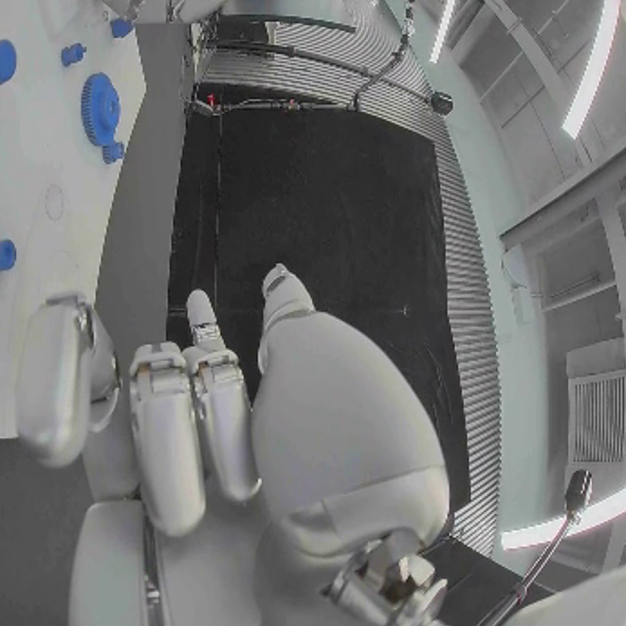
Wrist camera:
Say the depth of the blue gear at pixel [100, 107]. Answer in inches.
5.4 in or so.

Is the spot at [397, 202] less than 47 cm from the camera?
No.

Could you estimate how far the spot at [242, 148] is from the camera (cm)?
About 88.4 cm.

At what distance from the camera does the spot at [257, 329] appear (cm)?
Maybe 86.3 cm.

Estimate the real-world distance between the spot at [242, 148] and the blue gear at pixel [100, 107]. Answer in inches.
They're about 33.2 in apart.

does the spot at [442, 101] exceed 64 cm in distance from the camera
Yes.

